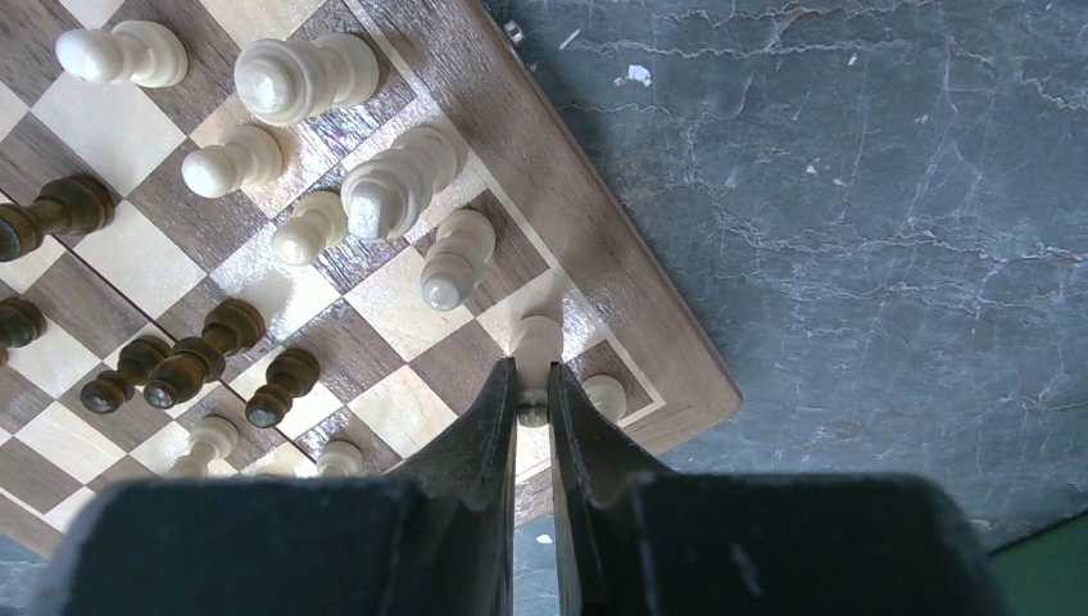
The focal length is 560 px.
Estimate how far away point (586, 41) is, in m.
0.163
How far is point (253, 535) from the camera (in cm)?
3.2
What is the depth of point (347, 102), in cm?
13.7
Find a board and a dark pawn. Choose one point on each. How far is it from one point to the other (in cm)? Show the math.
Board: pixel (122, 282), depth: about 17.6 cm
Dark pawn: pixel (293, 371), depth: about 17.9 cm
Gap in the image plane: about 6.1 cm
Depth gap = 17.9 - 17.6 = 0.3 cm
Straight-line distance = sqrt(gap in the image plane^2 + depth gap^2) = sqrt(6.1^2 + 0.3^2) = 6.1 cm
